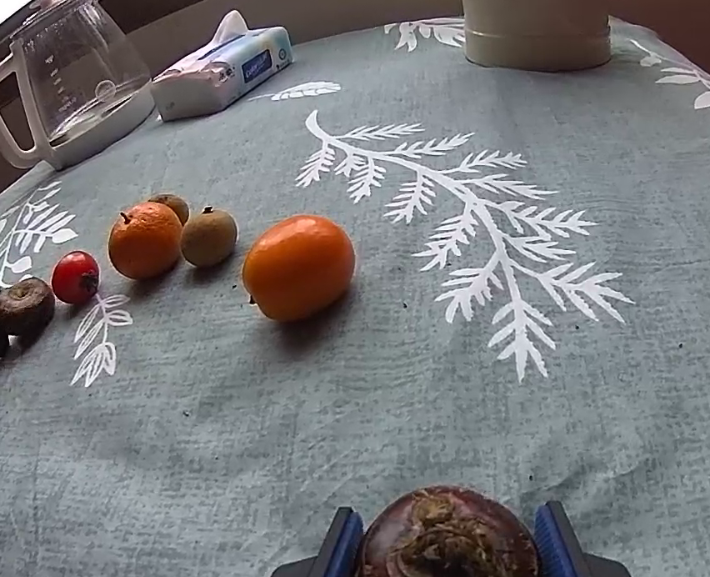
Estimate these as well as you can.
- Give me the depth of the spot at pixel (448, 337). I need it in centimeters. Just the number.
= 16.5
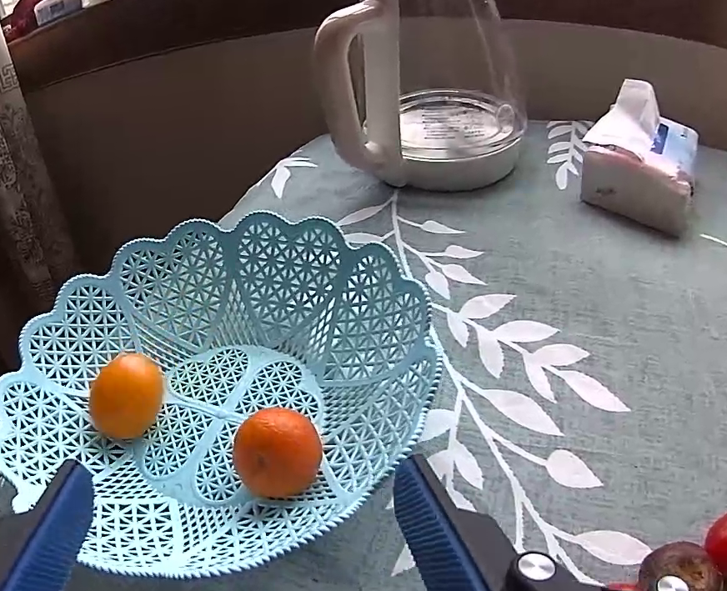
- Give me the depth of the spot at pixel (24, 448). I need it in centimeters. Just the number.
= 19.2
